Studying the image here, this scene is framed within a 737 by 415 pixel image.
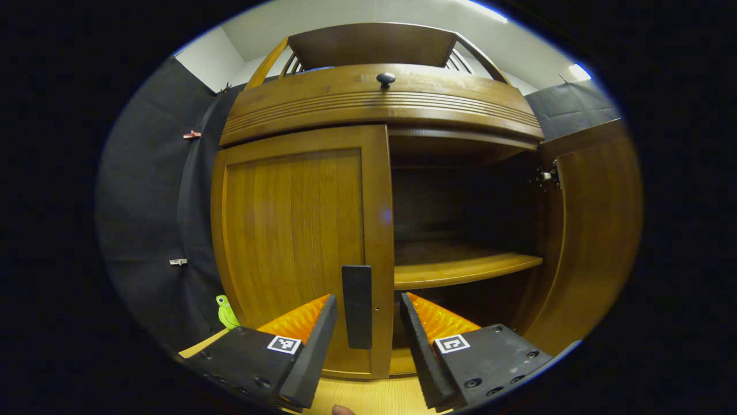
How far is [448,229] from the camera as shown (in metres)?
0.530

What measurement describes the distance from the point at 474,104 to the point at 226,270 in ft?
1.577

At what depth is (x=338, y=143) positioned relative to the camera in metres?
0.212

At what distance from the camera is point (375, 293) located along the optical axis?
208 millimetres

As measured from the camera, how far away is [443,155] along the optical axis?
0.348m

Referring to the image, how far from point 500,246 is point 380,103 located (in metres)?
0.390

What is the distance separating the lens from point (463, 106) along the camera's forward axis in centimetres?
19.9

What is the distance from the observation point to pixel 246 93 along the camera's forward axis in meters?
0.228

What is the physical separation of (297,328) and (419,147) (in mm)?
313

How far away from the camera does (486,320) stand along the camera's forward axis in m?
0.319

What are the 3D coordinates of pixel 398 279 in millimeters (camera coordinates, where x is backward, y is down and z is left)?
(-217, 101, -40)

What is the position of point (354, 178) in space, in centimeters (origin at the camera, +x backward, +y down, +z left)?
(-21.5, -4.2, 1.5)

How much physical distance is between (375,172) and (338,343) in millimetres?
293

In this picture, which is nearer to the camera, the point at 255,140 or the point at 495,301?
the point at 255,140

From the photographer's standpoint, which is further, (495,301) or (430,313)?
(495,301)

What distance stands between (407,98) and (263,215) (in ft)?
0.874

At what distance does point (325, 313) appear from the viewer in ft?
0.347

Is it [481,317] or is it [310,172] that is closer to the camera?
[310,172]

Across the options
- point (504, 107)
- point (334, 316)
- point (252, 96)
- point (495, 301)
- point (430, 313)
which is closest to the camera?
point (430, 313)

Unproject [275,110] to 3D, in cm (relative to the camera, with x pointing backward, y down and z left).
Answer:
(-21.8, -17.2, 14.1)

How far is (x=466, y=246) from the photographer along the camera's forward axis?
1.240 feet

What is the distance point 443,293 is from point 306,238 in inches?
21.71

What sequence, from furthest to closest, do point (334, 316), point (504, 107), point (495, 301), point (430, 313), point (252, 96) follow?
point (495, 301), point (252, 96), point (504, 107), point (334, 316), point (430, 313)
